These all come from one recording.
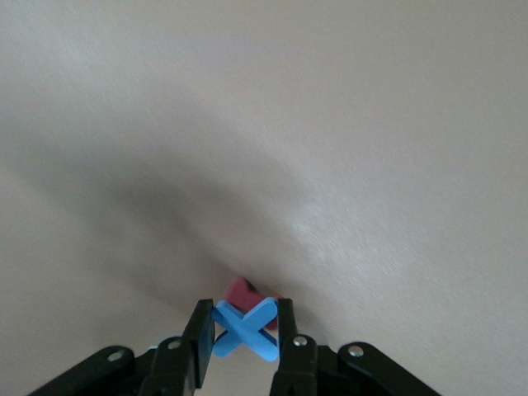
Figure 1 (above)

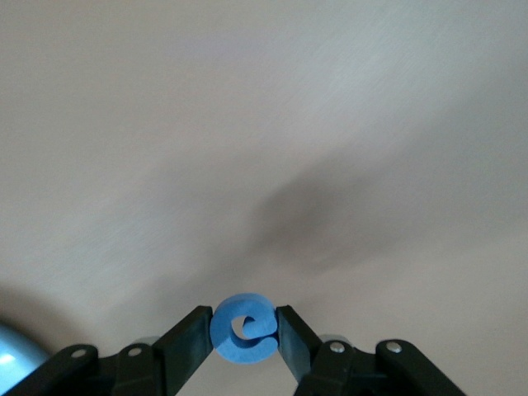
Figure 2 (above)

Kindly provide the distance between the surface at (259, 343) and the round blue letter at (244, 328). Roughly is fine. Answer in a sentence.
The surface at (259, 343) and the round blue letter at (244, 328) are 1 cm apart.
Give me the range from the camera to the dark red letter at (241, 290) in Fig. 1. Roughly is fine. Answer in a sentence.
Along the camera's viewing axis, the dark red letter at (241, 290) in Fig. 1 is 15 cm out.
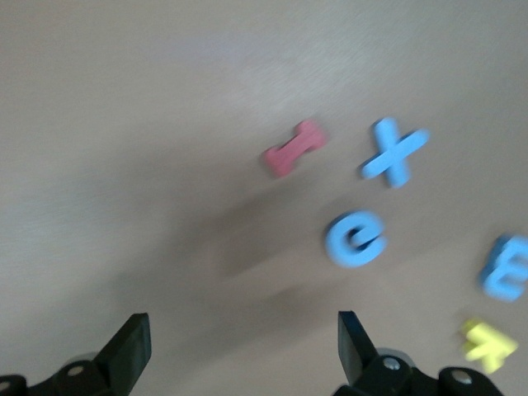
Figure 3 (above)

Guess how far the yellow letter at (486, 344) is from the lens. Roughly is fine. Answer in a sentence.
In this image, the depth of the yellow letter at (486, 344) is roughly 20 cm.
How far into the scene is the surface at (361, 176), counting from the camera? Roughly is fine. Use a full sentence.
The distance from the camera to the surface at (361, 176) comes out to 19 cm.
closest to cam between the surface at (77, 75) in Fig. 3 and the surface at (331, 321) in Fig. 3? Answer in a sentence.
The surface at (77, 75) in Fig. 3 and the surface at (331, 321) in Fig. 3 differ in depth, and the closer of them is the surface at (77, 75) in Fig. 3.
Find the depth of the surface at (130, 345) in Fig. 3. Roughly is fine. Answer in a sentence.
Seen from the camera, the surface at (130, 345) in Fig. 3 lies at a depth of 13 cm.
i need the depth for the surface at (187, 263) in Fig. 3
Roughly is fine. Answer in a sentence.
The range from the camera to the surface at (187, 263) in Fig. 3 is 19 cm.
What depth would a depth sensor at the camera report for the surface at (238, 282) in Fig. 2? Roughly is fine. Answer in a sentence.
Looking through the camera, the surface at (238, 282) in Fig. 2 is about 21 cm away.
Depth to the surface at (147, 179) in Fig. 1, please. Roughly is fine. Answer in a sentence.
The surface at (147, 179) in Fig. 1 lies at roughly 17 cm from the camera.
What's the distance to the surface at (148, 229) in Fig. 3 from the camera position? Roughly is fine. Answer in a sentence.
Seen from the camera, the surface at (148, 229) in Fig. 3 lies at a depth of 19 cm.
